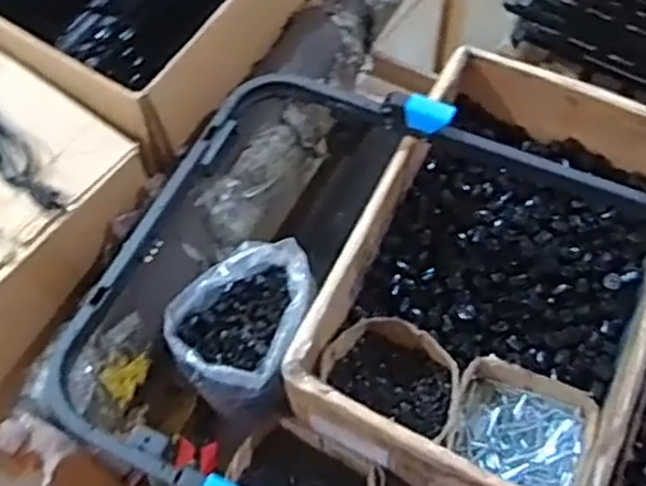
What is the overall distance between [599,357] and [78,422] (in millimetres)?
598

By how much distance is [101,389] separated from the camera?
2.622 feet

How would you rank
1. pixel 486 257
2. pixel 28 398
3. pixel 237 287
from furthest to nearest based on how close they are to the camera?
pixel 486 257, pixel 237 287, pixel 28 398

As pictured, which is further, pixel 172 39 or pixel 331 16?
pixel 172 39

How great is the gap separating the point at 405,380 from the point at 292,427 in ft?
0.49

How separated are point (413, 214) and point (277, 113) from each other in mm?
230

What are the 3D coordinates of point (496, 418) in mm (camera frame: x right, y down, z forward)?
(209, 211, 884)

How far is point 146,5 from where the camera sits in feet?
3.74

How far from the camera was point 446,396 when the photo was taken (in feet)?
2.86

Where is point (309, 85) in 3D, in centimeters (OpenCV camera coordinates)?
(-1.7, -19.9, 90.9)

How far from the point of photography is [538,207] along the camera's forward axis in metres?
0.99

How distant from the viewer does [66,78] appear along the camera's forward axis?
0.88m

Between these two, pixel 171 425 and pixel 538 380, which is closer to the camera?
pixel 538 380

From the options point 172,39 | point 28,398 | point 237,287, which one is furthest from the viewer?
point 172,39

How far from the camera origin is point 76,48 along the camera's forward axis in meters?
1.11

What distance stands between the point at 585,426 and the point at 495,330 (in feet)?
0.51

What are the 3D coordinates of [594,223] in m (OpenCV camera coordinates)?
(0.371, -0.027, 0.987)

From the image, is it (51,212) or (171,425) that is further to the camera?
(171,425)

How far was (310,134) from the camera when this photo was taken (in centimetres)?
94.1

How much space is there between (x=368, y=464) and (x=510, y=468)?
0.539 ft

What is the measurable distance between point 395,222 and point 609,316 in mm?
297

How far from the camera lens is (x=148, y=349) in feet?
2.74

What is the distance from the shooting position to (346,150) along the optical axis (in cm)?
121.7
